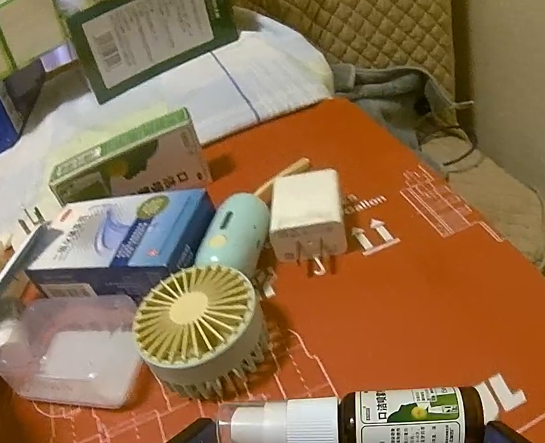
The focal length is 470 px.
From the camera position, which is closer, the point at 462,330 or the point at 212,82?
the point at 462,330

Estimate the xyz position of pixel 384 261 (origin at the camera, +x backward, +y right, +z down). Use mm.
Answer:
(-262, 63, 22)

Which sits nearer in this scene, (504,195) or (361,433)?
(361,433)

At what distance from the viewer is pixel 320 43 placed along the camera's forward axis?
0.785 m

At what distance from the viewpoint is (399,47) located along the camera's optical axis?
82.5cm

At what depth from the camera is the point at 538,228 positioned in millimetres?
671

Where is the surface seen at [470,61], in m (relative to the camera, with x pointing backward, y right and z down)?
(-0.891, 0.391, -0.350)

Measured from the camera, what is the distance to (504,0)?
0.732 meters

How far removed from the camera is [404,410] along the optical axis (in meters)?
0.124

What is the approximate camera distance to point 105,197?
0.345 m

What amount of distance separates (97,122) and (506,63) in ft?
2.355

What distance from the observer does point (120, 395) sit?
22.9 centimetres

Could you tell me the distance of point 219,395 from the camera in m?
0.218

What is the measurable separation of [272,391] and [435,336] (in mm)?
84

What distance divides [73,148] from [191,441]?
1.486ft

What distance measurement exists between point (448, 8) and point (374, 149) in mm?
630

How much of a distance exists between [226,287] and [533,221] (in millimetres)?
635

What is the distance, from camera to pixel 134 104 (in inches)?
20.96

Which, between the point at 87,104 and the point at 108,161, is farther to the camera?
the point at 87,104

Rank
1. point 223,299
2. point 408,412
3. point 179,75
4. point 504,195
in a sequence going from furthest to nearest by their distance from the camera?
point 504,195
point 179,75
point 223,299
point 408,412

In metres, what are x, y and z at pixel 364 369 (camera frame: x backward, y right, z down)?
(-0.212, 0.043, 0.069)

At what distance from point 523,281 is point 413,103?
699 mm

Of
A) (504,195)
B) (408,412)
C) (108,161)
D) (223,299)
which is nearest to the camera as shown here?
(408,412)
